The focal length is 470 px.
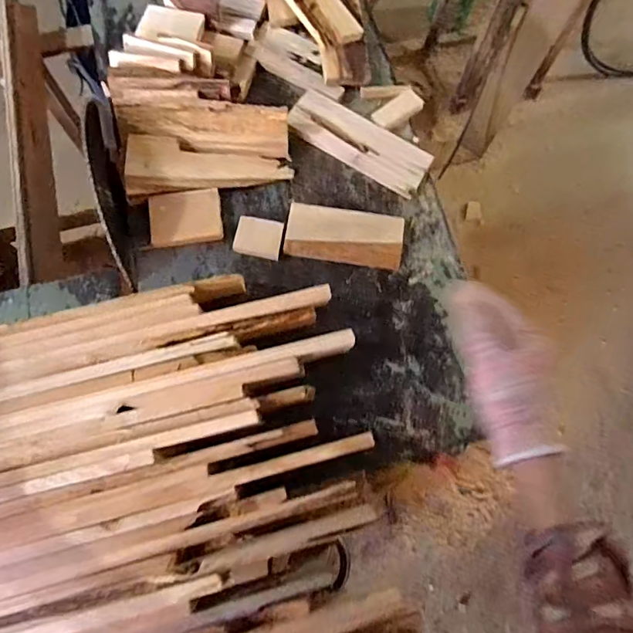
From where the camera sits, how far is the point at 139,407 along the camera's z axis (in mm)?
480

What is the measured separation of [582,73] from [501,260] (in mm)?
866

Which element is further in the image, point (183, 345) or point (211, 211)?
point (211, 211)

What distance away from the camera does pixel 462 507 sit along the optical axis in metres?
1.24

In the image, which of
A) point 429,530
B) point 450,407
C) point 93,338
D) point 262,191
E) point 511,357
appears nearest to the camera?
point 511,357

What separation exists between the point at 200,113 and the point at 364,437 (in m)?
0.45

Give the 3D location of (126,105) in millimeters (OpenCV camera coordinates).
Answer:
(-239, -266, 592)

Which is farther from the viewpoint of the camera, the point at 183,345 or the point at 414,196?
the point at 414,196

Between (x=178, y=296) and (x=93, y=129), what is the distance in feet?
0.74

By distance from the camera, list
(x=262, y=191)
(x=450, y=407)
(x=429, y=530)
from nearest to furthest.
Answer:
(x=450, y=407)
(x=262, y=191)
(x=429, y=530)

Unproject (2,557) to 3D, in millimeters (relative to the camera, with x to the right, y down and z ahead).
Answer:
(-293, 225, 438)

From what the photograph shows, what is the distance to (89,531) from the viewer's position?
44.8cm

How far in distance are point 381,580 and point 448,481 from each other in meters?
0.30

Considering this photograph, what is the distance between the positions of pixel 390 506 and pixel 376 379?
80.3cm

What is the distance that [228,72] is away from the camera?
64.5cm

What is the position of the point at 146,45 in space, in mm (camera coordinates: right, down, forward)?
(-222, -354, 612)

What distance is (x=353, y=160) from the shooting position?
638 mm

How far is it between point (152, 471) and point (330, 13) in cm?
64.2

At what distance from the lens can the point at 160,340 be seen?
500mm

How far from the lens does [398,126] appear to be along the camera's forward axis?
0.66m

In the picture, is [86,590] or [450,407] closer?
[86,590]

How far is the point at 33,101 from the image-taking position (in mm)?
748

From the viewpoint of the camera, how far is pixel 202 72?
0.63 metres
